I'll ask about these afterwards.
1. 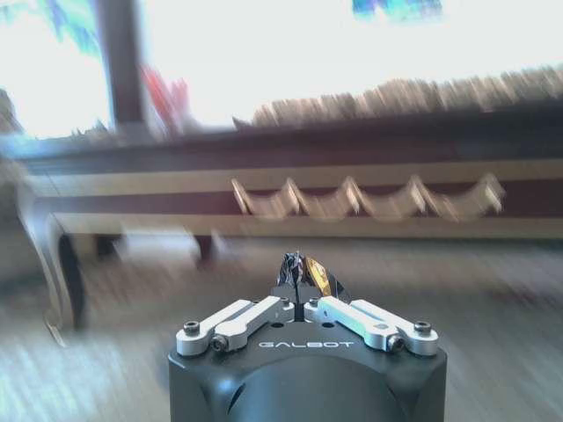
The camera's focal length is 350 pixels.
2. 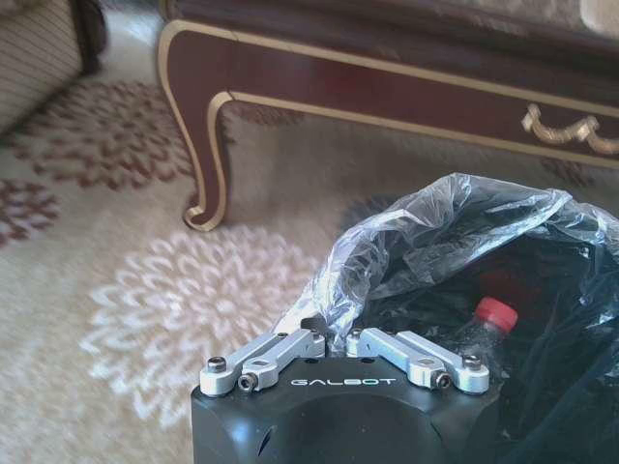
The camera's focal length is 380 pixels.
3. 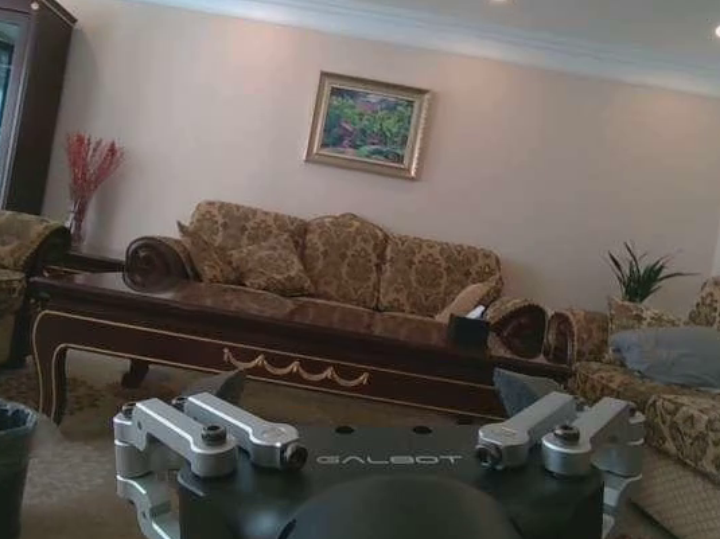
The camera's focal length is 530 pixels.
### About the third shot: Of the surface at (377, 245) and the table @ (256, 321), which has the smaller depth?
The table @ (256, 321)

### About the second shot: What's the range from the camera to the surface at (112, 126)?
106.2 centimeters

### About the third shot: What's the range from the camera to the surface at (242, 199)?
374.7 centimeters

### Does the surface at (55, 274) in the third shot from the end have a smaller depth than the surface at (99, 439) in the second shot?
No

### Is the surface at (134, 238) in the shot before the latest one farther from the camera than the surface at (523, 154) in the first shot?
Yes

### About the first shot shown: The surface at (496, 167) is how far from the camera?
52.8 centimeters

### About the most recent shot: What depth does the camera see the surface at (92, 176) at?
357.6 centimeters

